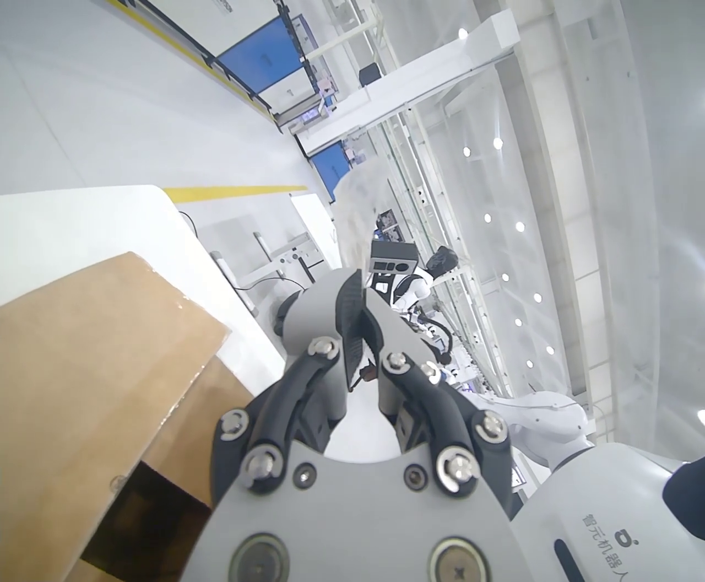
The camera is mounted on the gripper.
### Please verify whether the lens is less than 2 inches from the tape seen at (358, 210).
no

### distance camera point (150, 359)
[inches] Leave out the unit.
7.6

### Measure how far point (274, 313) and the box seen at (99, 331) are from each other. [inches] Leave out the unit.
77.9

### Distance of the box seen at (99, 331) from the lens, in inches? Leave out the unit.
6.9

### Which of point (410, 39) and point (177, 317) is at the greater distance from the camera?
point (410, 39)

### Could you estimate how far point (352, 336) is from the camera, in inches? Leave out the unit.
4.4

